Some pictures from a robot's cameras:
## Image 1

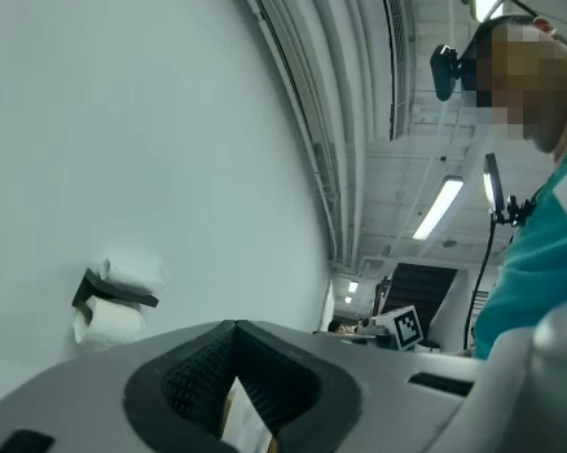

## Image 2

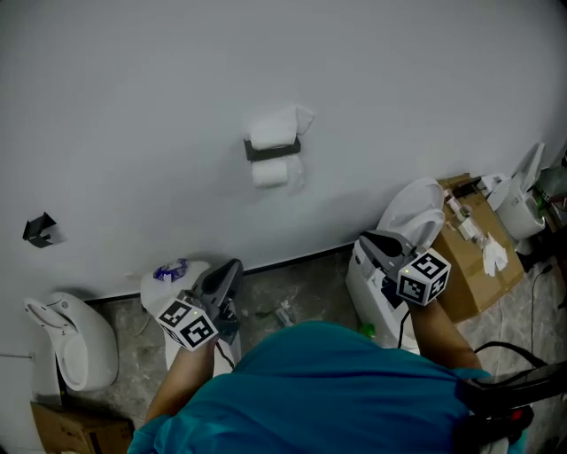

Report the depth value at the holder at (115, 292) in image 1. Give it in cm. 29.0 cm
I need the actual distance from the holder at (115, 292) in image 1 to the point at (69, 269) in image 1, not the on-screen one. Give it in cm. 12.2 cm
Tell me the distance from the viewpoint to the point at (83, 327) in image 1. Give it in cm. 22.2 cm
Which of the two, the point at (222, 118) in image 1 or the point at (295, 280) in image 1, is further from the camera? the point at (295, 280) in image 1
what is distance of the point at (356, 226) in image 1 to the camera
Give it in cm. 262.4 cm
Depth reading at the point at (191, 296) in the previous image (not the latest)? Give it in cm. 61.5 cm
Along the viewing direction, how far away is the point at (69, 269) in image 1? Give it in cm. 24.9 cm
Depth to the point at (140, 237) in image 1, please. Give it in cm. 42.1 cm
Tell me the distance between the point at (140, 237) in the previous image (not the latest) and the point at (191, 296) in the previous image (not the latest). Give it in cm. 30.2 cm
